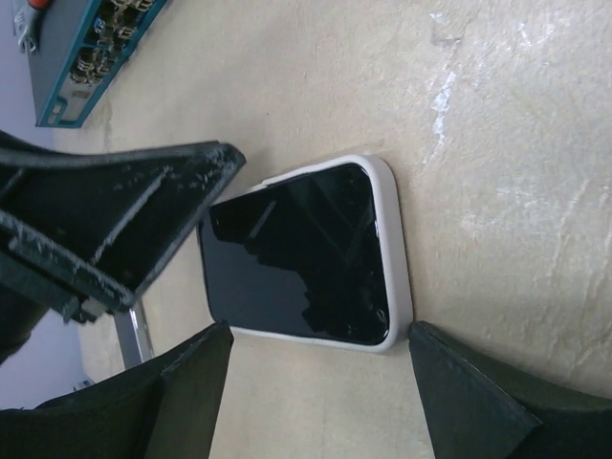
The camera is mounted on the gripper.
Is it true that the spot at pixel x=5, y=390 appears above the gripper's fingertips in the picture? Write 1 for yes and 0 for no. 0
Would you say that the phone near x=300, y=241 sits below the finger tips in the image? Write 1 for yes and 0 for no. 0
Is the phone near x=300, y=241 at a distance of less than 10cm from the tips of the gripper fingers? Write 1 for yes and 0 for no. 1
